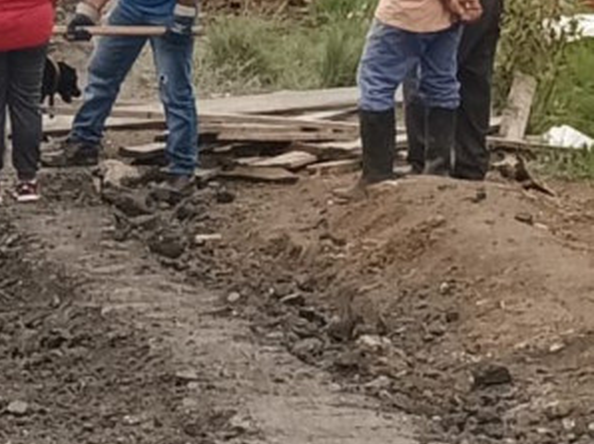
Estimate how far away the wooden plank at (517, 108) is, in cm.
1477.0
